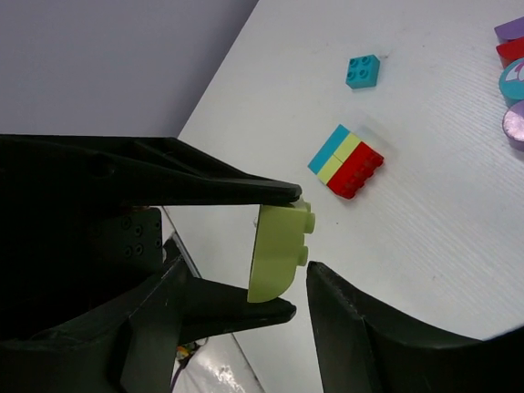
Which way should the blue lego at 363,68 be pushed to move it toward the nearest side edge of the photo, left or right?
Answer: Right.
If the robot turns its camera a little to the right, does the red lego at 359,166 move toward the middle of the view?
Answer: Yes.
